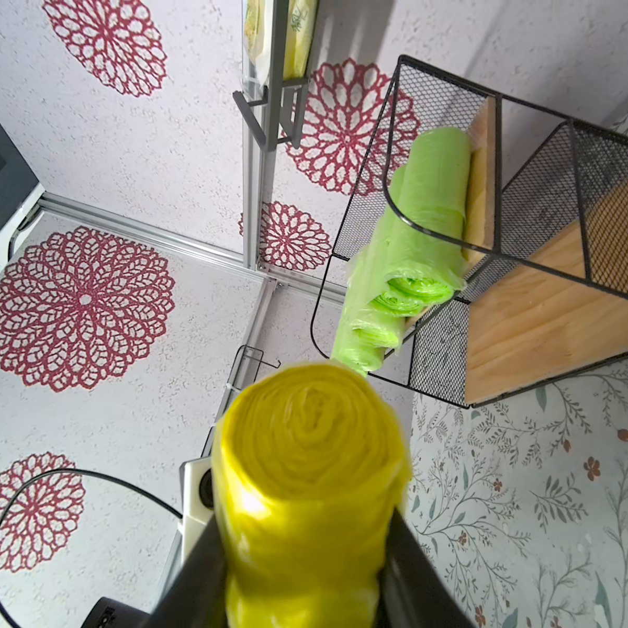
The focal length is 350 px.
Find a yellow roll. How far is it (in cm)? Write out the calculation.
Position in the image: (310, 463)
Opposite edges: (214, 494), (403, 494)
Size in the image = 403 - 214 = 189 px
Real size: about 3.9 cm
Depth = focal length * real size / size in the image = 350 * 3.9 / 189 = 7.2 cm
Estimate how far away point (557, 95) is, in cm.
42.7
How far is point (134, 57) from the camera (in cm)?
51.4
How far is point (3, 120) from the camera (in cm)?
68.6
